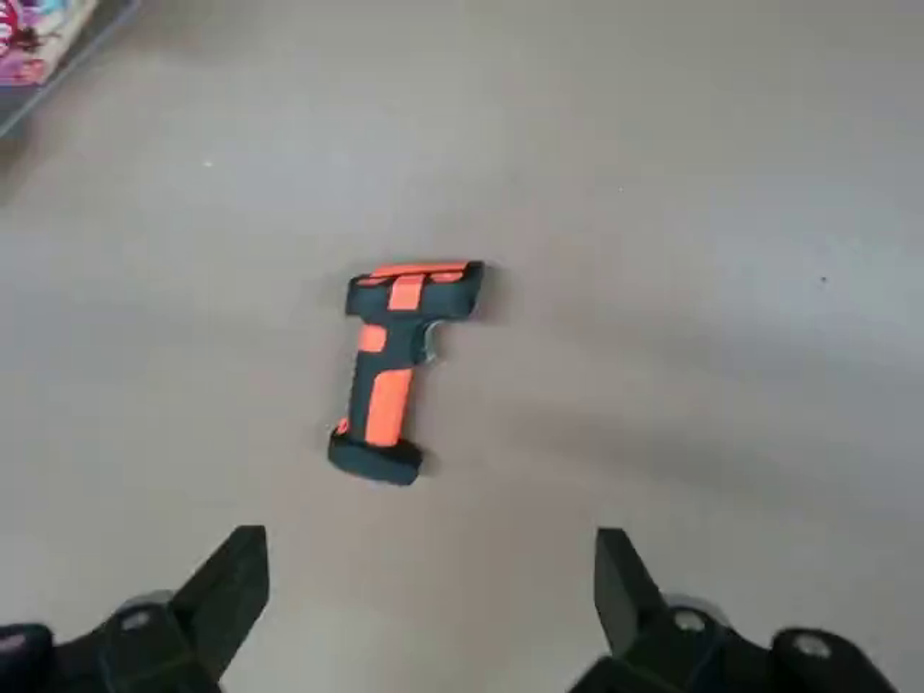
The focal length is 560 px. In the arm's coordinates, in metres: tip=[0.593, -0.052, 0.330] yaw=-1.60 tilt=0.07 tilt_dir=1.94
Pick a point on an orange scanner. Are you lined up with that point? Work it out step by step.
Orange scanner: pixel (399, 302)
Where the gripper would land: (485, 355)
Gap right in the image ≈ -0.060 m
Gap up in the image ≈ 0.049 m
Image right, in the arm's axes = (cos(yaw), sin(yaw)) = (cos(-1.60), sin(-1.60)) = (-0.029, -1.000)
Image up, in the arm's axes = (-sin(yaw), cos(yaw)) = (1.000, -0.029)
Move = gap right × image right + gap up × image up = -0.060 × (-0.029, -1.000) + 0.049 × (1.000, -0.029) = (0.051, 0.059) m
New position = tip + move = (0.593, -0.052) + (0.051, 0.059) = (0.644, 0.007) m
Distance to move = √(0.051² + 0.059²) = 0.078 m
Lined up (within 0.02 m)? 0.078 ≥ 0.02, so no
